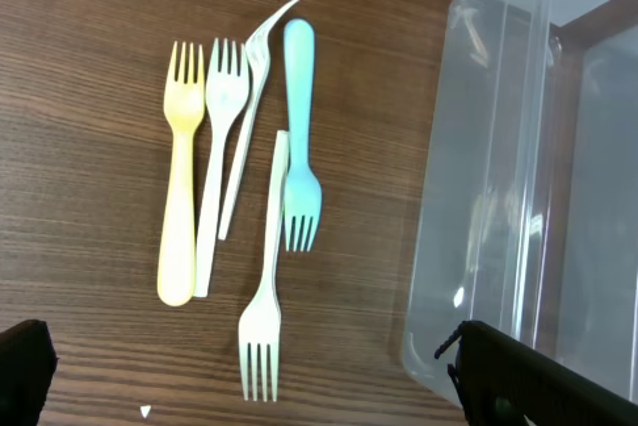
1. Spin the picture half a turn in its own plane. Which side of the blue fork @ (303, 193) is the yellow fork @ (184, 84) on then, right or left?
right
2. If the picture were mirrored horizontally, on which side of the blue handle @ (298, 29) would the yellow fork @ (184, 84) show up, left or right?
right
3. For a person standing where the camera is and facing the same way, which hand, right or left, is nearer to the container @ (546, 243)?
right
